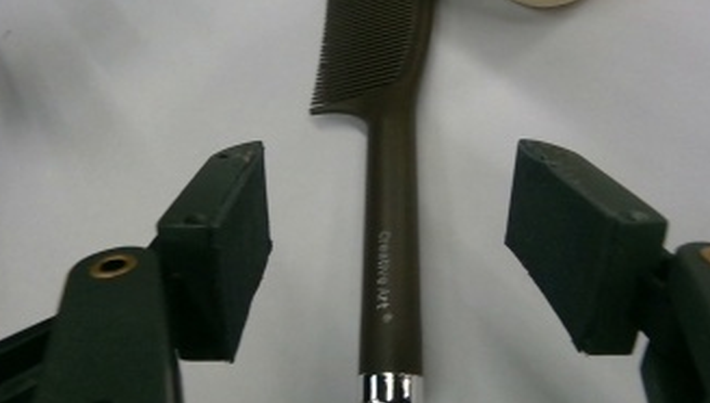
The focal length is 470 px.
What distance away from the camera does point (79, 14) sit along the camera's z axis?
291 millimetres

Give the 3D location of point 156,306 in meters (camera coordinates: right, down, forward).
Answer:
(-0.027, 0.014, 0.064)

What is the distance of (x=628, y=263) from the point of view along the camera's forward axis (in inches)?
2.97

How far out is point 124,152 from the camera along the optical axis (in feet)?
0.749

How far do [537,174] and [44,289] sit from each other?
212 mm

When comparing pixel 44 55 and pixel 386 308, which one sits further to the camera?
pixel 44 55

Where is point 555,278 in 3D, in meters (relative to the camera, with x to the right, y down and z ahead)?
(0.039, 0.015, 0.091)

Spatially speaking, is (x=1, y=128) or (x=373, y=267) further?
(x=1, y=128)

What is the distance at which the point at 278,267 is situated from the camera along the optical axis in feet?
0.581

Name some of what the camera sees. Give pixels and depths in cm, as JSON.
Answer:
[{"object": "chrome cap", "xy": [392, 388], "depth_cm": 12.9}]

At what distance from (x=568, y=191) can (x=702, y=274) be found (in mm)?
24

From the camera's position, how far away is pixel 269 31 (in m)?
0.232

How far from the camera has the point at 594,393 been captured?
13.1 centimetres

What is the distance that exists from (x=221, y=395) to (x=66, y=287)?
0.362 feet

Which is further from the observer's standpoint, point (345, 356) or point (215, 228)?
point (345, 356)

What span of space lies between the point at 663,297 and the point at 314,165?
0.452 feet

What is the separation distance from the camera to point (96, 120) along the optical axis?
0.245 metres

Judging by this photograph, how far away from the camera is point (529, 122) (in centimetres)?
17.0
